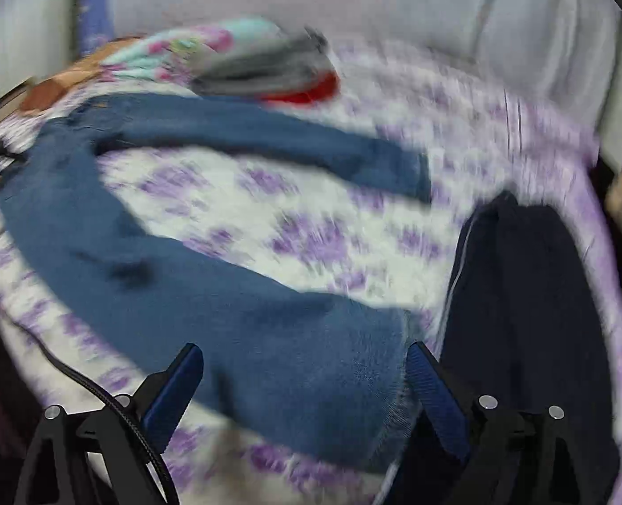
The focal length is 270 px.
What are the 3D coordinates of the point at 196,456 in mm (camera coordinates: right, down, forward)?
(-56, 99, 97)

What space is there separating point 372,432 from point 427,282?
112 millimetres

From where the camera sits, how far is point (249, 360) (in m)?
0.13

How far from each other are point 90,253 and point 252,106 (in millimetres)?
309

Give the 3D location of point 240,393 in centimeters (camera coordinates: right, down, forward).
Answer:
(-3.6, 7.1, 12.2)

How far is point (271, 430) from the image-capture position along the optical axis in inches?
4.42

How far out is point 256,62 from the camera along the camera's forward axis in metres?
0.36

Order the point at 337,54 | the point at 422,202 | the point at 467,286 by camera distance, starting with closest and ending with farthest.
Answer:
the point at 467,286, the point at 422,202, the point at 337,54

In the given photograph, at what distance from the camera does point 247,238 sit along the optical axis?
0.19 meters

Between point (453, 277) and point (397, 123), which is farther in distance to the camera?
point (397, 123)

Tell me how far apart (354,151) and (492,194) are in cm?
19.0

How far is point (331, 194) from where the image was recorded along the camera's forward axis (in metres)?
0.24

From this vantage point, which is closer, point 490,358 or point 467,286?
point 490,358

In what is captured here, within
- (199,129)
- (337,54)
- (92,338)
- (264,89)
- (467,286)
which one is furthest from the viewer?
(337,54)

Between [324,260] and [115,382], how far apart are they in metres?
0.16

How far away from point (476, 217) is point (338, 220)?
141 mm

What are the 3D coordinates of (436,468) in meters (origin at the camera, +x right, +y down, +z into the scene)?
(0.065, 0.107, 0.094)

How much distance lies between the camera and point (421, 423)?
11.5 centimetres

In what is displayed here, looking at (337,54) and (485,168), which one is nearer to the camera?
(485,168)

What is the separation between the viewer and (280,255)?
188 mm

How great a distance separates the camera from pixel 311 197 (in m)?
0.24

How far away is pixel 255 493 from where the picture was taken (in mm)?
90
